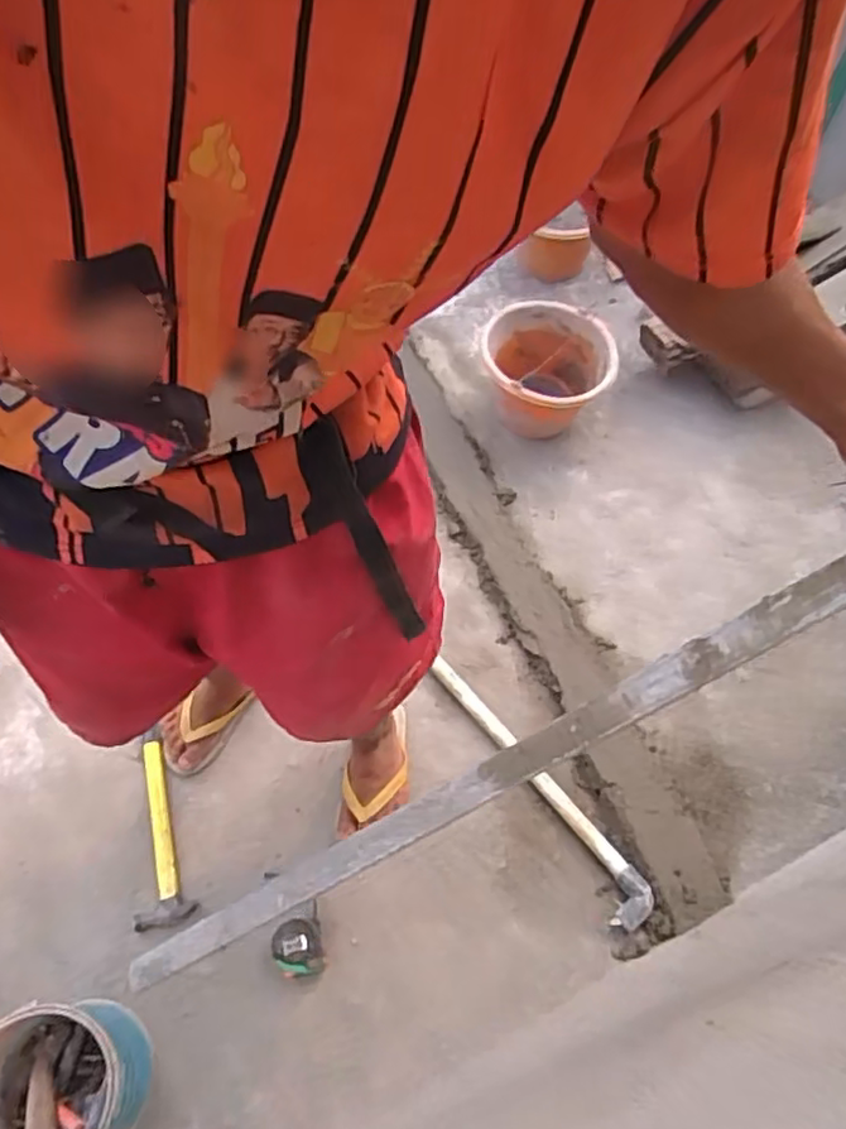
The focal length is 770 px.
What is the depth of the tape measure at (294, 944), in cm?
109.7
